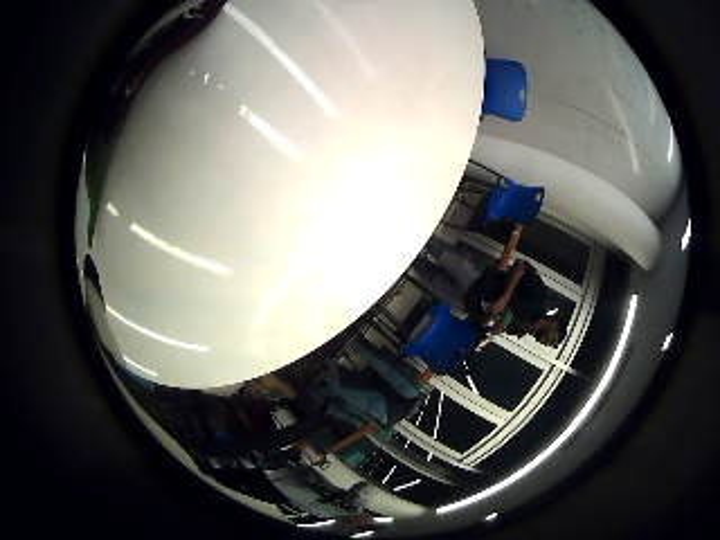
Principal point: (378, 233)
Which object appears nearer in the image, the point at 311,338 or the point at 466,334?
the point at 311,338

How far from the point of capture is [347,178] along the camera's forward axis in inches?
7.34

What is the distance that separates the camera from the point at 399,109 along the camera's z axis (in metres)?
0.195

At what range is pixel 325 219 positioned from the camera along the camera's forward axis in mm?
186

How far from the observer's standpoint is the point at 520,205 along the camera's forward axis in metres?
1.089

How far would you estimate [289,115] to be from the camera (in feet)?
0.377

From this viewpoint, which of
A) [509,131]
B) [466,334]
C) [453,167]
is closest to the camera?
[453,167]

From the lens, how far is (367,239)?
0.835 ft

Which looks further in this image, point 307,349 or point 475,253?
point 475,253

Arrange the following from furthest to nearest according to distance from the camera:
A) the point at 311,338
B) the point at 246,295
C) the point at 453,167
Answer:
the point at 453,167
the point at 311,338
the point at 246,295

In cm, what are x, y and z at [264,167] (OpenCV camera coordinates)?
(-9.8, -5.1, 12.0)

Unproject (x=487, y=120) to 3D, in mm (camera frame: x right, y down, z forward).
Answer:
(1239, -1238, 1512)

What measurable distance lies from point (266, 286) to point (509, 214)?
152.1cm

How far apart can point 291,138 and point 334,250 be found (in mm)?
141

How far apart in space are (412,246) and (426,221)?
0.065m

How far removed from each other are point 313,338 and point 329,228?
8.42 inches

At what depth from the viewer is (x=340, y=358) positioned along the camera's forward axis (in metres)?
1.920

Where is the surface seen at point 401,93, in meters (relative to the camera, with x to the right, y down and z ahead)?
(0.029, -0.179, 0.185)

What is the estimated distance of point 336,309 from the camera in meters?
0.266

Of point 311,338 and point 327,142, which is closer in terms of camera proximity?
point 327,142

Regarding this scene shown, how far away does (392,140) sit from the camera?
21.1 centimetres

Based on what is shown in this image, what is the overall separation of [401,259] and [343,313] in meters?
0.167

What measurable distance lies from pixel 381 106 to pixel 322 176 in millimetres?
112
